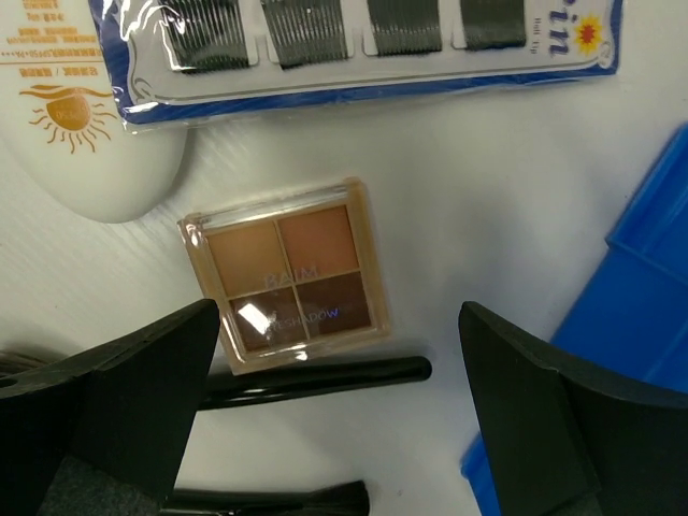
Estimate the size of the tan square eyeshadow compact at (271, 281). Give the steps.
Actual size ~ 6.8 cm
Endpoints: (206, 296), (377, 258)
Apparent size = sqrt((377 - 206)**2 + (296 - 258)**2) = 175 px
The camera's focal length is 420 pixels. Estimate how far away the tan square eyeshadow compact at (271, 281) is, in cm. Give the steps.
Depth = focal length * actual size / apparent size = 420 * 6.8 / 175 = 16.3 cm
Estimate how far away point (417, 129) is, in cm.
15.2
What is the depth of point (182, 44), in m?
0.117
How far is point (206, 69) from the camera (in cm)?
12.1
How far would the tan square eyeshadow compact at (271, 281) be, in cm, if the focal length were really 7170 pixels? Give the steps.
Depth = focal length * actual size / apparent size = 7170 * 6.8 / 175 = 278.6 cm
